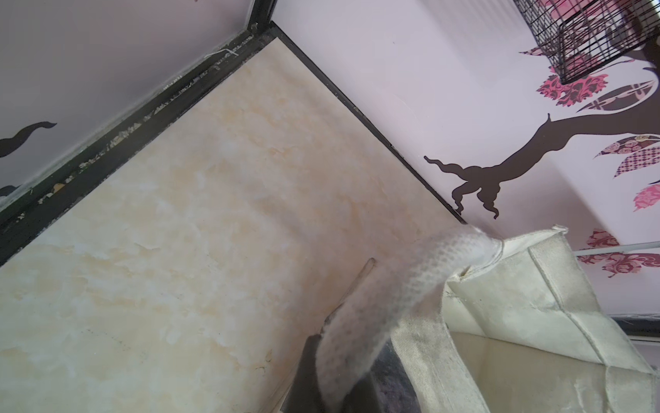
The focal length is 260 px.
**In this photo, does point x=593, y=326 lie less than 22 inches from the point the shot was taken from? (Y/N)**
Y

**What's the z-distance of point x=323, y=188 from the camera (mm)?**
Somewhere near 478 millimeters.

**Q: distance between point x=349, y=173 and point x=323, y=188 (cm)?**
I'd say 7.5 centimeters.

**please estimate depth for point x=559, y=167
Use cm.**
Estimated at 52.8 centimeters.

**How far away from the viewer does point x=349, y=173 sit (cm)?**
It's roughly 52.1 centimeters from the lens.

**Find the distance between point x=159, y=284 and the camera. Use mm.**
Point x=159, y=284 sits about 313 millimeters away.

